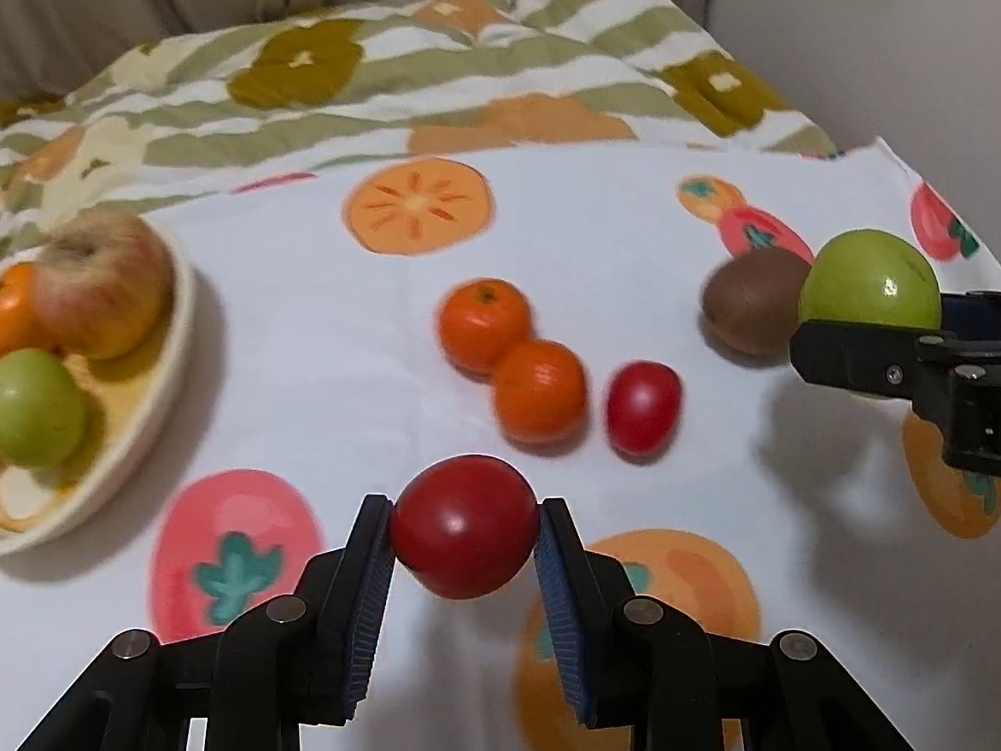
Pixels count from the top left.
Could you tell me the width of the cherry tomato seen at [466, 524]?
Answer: about 32 millimeters
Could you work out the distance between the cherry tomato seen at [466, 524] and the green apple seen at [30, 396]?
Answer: about 194 millimeters
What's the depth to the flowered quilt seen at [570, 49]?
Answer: about 667 millimeters
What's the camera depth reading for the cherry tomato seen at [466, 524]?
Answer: about 103 millimeters
